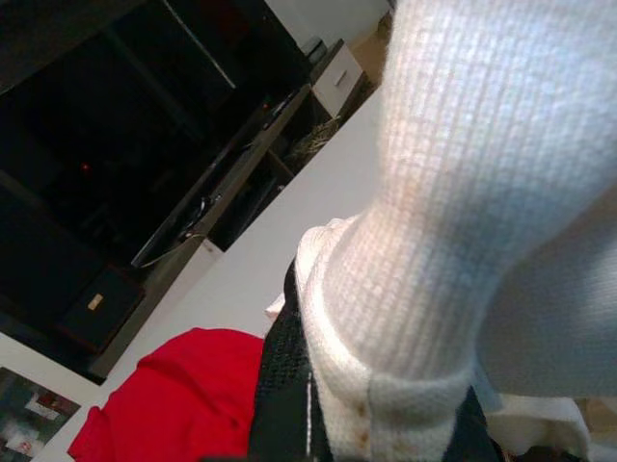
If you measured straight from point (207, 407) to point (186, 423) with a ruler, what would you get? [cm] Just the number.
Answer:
2.7
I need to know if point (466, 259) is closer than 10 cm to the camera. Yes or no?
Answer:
Yes.
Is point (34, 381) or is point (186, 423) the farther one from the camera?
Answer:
point (34, 381)
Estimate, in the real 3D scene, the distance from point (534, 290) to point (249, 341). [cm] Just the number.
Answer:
41.3
